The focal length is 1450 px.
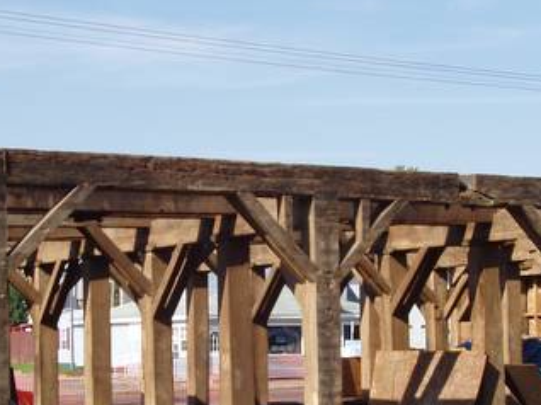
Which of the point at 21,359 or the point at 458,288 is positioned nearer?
the point at 458,288

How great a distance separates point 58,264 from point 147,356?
2.86 meters

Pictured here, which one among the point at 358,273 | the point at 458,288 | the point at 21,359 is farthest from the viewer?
the point at 21,359

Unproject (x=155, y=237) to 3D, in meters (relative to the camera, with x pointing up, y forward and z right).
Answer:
(-0.44, 18.31, -1.45)

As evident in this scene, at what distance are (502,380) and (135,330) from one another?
47.8 metres

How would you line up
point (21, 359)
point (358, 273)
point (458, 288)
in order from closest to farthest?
point (358, 273), point (458, 288), point (21, 359)

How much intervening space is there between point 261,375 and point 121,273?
202 inches

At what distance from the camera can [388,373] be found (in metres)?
16.1

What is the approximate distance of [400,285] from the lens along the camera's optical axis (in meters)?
19.1

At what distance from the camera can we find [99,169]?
12208 millimetres

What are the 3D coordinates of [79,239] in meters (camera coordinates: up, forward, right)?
(-0.48, 19.23, -2.54)

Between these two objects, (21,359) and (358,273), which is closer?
(358,273)

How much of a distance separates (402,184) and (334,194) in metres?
0.81

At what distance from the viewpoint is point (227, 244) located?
1569 cm

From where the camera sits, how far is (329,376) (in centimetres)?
1321

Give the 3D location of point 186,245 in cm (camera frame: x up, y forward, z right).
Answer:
(-52, 1757, -102)

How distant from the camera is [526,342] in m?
23.9

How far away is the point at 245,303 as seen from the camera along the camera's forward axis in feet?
50.5

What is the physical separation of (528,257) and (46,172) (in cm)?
1090

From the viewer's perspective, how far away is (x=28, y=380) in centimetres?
4367

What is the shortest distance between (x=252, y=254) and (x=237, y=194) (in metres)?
8.91

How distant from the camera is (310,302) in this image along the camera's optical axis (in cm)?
1325
